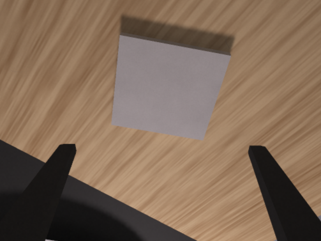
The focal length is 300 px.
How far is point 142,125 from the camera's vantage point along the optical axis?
0.774 feet

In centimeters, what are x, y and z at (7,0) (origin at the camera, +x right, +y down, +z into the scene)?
(-9.9, -7.7, 18.9)

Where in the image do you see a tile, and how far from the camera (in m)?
[166, 85], 0.214 m

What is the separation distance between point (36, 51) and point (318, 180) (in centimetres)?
25.9

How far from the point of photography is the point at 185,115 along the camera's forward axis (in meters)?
0.228

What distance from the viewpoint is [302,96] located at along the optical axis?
21.9 centimetres

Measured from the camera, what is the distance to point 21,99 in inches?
9.24

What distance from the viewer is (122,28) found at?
0.642ft

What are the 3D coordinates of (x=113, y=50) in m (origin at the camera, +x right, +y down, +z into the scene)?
(-0.033, -0.049, 0.205)

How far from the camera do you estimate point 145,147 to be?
0.842 feet

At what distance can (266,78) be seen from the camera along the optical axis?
0.211 m

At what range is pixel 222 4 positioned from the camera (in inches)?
7.22
